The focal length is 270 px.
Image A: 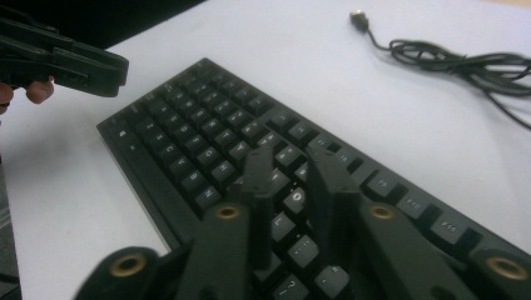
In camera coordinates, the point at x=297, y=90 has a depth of 260 mm.
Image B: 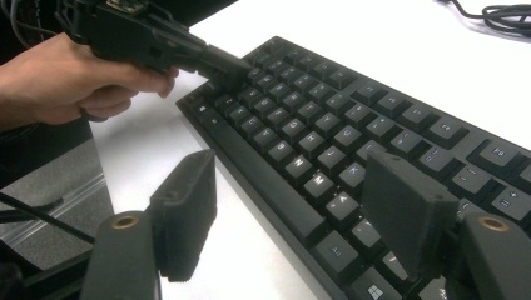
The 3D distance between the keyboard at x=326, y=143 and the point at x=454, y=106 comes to 102 mm.
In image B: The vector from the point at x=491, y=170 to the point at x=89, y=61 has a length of 269 mm.
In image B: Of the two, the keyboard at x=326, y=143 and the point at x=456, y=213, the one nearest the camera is the point at x=456, y=213.
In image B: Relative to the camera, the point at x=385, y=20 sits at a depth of 288 mm.
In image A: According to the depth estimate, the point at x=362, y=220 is 64 mm from the camera.
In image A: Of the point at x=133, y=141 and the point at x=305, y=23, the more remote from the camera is the point at x=305, y=23.
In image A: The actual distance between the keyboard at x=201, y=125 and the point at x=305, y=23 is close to 209 mm.
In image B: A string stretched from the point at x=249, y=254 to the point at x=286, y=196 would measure 42 mm.
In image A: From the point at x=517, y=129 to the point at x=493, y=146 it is 26 mm.
